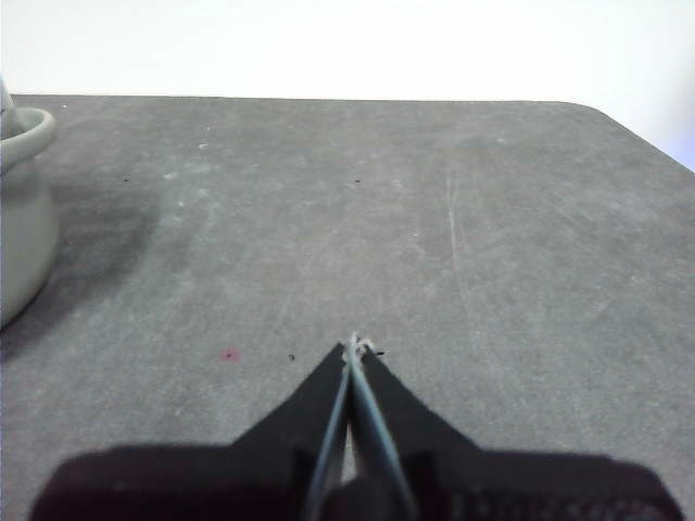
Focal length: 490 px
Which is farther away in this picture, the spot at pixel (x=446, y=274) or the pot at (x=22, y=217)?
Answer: the spot at pixel (x=446, y=274)
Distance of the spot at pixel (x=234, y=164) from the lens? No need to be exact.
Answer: 0.52 meters
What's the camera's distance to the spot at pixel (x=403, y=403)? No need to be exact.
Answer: 0.09 meters
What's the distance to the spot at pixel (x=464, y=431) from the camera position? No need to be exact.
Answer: 0.25 meters
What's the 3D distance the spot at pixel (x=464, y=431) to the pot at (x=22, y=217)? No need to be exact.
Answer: 0.27 meters
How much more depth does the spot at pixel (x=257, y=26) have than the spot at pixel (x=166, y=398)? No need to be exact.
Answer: 0.41 meters
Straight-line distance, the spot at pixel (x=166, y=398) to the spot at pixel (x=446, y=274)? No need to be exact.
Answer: 0.21 meters
